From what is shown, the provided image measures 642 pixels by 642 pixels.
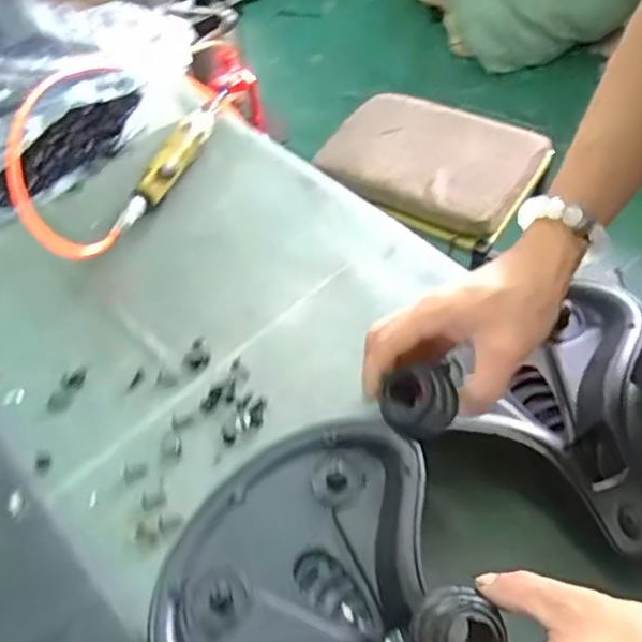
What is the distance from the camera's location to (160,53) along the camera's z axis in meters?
0.95

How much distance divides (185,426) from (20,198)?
15.41 inches

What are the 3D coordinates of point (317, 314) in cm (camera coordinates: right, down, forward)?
(-0.4, -0.7, 70.1)

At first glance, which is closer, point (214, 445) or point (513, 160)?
point (214, 445)

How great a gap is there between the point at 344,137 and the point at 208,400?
26.55 inches

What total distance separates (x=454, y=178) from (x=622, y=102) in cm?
68.3

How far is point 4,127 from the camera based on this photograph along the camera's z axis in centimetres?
81.1

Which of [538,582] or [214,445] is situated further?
[214,445]

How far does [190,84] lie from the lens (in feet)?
2.97

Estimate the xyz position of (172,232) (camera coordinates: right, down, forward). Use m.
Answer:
(-0.176, -0.105, 0.775)

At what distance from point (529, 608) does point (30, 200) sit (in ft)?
2.37

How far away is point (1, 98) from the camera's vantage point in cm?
85.7

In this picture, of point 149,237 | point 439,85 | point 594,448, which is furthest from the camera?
point 439,85

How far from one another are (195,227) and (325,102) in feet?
4.67

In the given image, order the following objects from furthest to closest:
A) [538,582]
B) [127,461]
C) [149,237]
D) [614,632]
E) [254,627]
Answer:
1. [149,237]
2. [127,461]
3. [254,627]
4. [538,582]
5. [614,632]

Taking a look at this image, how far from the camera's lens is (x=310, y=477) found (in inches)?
20.88

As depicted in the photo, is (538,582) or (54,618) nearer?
(538,582)

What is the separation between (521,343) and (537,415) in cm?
18.4

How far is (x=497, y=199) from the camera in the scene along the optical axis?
3.406 feet

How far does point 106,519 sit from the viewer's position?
573mm

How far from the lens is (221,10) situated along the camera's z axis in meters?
1.28

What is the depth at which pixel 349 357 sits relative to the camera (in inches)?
26.42

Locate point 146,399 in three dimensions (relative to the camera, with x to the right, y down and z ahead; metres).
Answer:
(-0.173, 0.077, 0.648)
